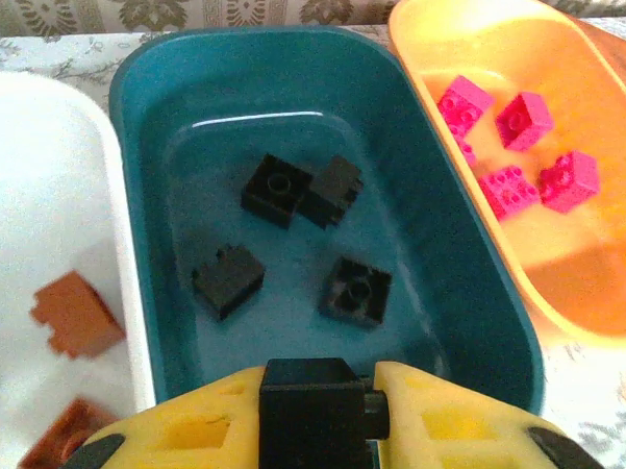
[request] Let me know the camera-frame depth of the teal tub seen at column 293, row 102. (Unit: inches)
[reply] 10.9 in
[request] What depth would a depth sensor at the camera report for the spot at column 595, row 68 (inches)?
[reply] 11.2 in
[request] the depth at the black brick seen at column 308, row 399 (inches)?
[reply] 2.8 in
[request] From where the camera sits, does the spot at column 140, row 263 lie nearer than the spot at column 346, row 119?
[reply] yes
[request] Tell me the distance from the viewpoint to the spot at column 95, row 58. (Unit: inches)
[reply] 11.1 in
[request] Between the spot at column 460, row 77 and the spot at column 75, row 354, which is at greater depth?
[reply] the spot at column 460, row 77
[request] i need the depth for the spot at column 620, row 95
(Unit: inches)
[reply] 10.8 in
